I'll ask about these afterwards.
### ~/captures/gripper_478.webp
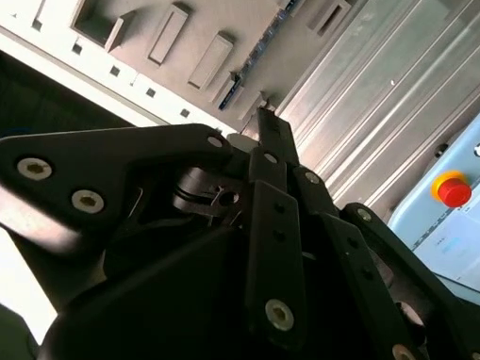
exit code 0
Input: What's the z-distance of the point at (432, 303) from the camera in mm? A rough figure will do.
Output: 102
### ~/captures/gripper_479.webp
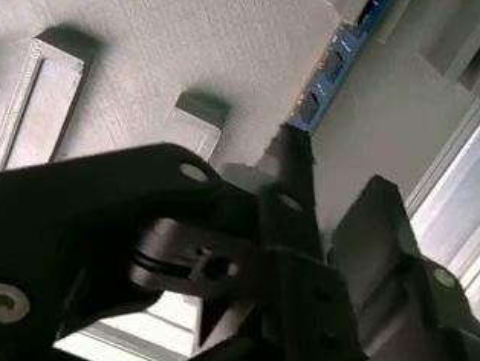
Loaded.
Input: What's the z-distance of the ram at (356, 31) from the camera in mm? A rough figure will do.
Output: 177
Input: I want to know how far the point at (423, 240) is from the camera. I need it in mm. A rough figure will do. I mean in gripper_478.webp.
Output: 429
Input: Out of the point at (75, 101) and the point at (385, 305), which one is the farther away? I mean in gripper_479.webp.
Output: point at (75, 101)
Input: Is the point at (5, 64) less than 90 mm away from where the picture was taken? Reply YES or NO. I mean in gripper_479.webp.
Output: NO
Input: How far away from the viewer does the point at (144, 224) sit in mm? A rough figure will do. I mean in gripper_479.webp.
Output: 102
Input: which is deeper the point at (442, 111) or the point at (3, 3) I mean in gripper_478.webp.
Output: point at (442, 111)
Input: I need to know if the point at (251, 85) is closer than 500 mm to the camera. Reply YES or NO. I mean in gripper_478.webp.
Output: YES
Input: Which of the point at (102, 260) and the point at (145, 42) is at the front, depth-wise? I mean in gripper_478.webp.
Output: point at (102, 260)
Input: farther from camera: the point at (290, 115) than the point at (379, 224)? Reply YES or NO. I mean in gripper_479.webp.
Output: YES
